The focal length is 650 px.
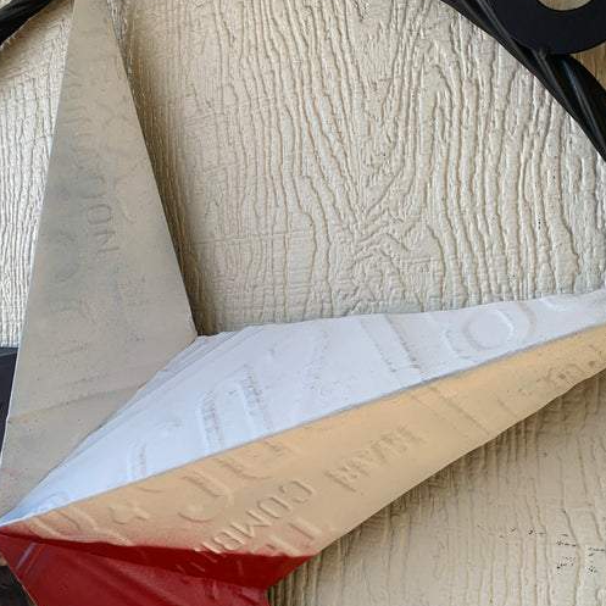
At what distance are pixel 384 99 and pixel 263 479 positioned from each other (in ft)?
0.73

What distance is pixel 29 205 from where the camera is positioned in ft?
1.70

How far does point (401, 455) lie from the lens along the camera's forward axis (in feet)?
1.04

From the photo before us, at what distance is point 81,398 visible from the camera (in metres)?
0.39

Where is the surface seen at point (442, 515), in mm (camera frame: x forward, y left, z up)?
(352, -74, -114)

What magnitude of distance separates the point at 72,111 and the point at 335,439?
27 centimetres

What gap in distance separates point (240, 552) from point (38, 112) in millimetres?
385

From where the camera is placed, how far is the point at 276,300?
16.2 inches

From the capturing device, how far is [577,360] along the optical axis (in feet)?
0.97

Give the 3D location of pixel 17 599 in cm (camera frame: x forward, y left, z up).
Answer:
(37, 17, -17)

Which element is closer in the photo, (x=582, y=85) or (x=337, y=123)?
(x=582, y=85)

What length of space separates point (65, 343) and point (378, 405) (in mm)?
205

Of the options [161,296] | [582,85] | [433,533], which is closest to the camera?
[582,85]

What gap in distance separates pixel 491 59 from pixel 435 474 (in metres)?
0.22

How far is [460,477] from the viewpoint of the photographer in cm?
35

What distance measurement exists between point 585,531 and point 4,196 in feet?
1.60

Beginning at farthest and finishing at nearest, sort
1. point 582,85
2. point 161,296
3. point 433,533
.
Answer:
point 161,296
point 433,533
point 582,85

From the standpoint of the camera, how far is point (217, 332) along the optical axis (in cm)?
44

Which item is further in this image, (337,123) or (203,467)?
(337,123)

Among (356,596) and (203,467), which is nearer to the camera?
(203,467)

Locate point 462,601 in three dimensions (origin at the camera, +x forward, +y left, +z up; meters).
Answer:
(0.34, -0.08, -0.16)

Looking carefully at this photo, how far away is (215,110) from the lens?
0.44 m

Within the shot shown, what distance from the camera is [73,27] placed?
0.43 meters
